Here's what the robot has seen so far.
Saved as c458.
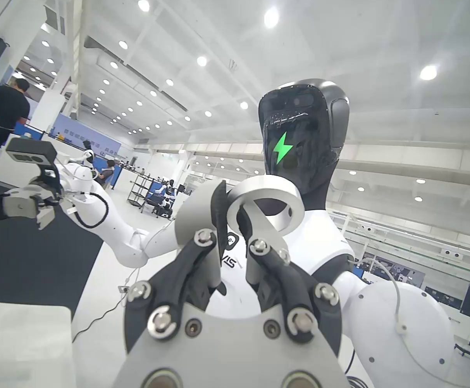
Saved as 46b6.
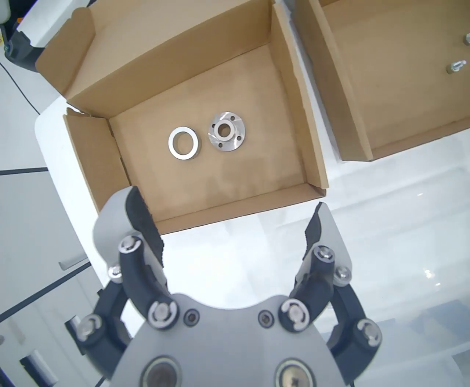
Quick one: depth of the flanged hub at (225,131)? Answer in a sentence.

The distance from the camera to the flanged hub at (225,131) comes out to 0.8 feet.

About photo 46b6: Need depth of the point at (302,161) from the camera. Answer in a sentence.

Relative to the camera, the point at (302,161) sits at a depth of 0.8 feet.

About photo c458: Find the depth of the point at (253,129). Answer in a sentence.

The camera sees the point at (253,129) at a depth of 23.4 feet.

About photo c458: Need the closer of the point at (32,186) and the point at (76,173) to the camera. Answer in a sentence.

Weighing the point at (32,186) against the point at (76,173) for camera distance, the nearer is the point at (32,186).

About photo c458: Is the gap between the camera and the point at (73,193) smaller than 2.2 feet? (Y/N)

Y.

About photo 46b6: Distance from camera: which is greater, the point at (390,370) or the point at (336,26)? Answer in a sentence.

Between the point at (390,370) and the point at (336,26), the greater distance from the camera belongs to the point at (390,370).

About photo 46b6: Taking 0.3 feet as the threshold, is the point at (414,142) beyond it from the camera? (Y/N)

Y.

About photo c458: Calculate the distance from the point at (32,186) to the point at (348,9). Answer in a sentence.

The estimated distance from the point at (348,9) to the point at (32,186) is 15.9 feet.

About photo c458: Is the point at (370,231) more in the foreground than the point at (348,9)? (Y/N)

N.

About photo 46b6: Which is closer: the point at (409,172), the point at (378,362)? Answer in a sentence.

Between the point at (409,172) and the point at (378,362), the one closer to the camera is the point at (409,172).

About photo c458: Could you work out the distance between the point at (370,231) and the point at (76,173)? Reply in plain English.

Straight-line distance, the point at (370,231) to the point at (76,173): 29.3 feet.

